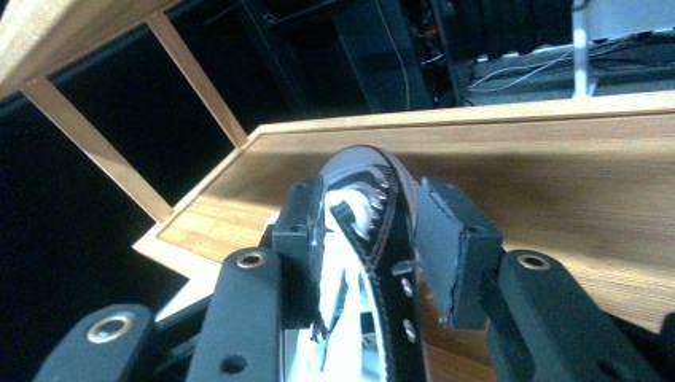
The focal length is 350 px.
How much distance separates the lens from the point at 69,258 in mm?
623

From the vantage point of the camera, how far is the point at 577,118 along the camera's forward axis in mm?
237

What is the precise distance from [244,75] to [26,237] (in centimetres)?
77.8

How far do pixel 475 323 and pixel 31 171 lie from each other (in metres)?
0.750

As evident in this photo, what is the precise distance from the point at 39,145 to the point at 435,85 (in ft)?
4.562

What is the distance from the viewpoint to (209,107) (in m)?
0.436

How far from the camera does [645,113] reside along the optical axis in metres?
0.214

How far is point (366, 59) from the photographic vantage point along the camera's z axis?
54.92 inches

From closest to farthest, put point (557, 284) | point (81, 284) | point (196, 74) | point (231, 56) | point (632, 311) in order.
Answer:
point (557, 284) < point (632, 311) < point (196, 74) < point (81, 284) < point (231, 56)

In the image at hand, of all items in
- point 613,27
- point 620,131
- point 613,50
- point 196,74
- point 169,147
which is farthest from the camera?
point 613,50

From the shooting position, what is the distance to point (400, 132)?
0.321 m

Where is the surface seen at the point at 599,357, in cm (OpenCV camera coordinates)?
(3.8, 2.4, 5.0)

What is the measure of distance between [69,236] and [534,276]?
2.512 ft

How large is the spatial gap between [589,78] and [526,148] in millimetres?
1585

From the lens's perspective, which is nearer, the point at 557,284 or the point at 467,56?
the point at 557,284

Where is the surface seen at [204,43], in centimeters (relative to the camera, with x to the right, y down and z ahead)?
(-40.3, -44.7, 104.8)

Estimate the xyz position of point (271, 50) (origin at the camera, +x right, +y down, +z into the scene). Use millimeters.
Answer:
(-233, -499, 1227)

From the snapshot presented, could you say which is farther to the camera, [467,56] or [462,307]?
[467,56]

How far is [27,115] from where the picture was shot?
0.579m

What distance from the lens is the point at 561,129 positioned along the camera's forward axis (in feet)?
0.774

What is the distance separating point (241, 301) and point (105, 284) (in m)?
0.759

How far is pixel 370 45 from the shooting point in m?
1.360

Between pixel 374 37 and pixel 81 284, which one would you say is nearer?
pixel 81 284
